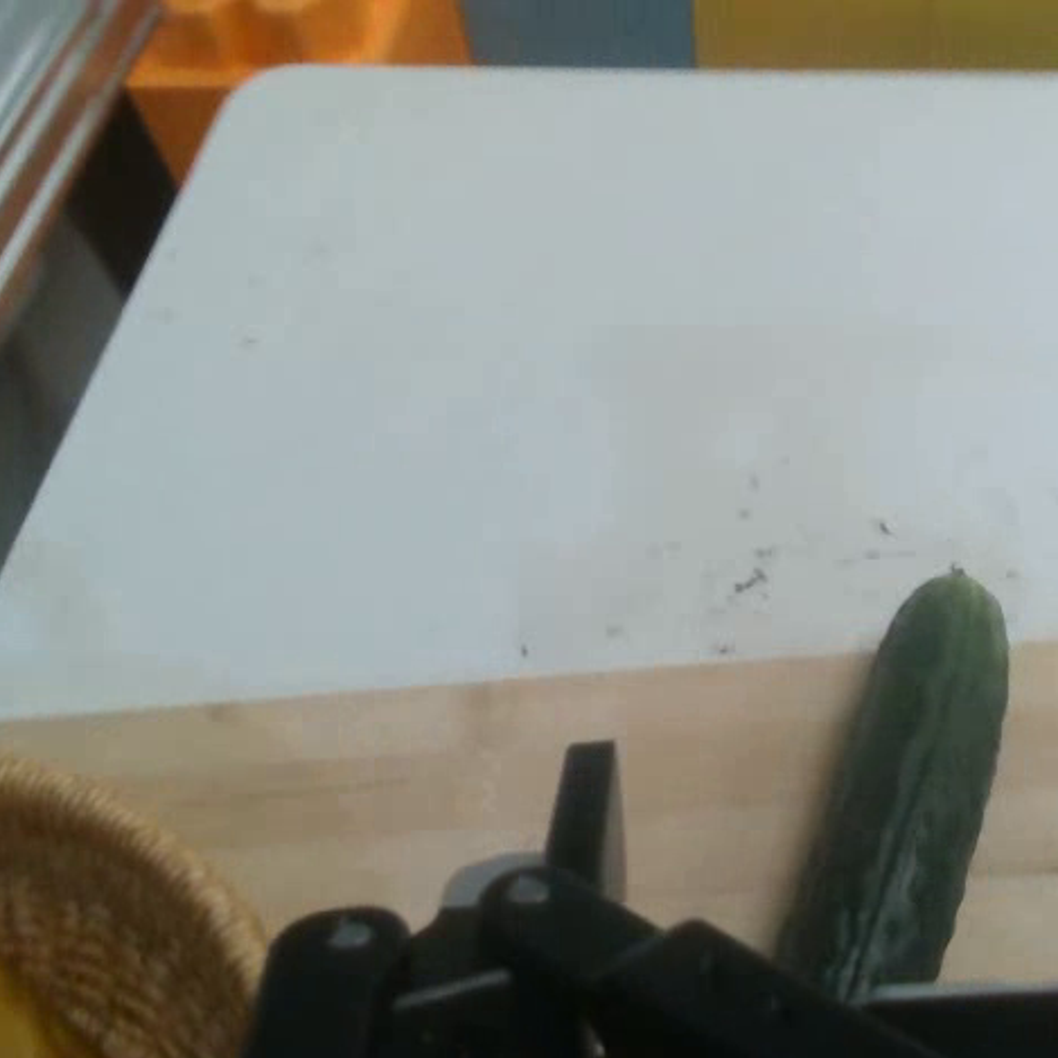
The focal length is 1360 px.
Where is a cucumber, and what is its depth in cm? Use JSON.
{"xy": [885, 867], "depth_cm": 33.2}
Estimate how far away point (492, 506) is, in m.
0.47
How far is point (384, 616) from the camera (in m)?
0.44
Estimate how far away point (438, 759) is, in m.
0.40
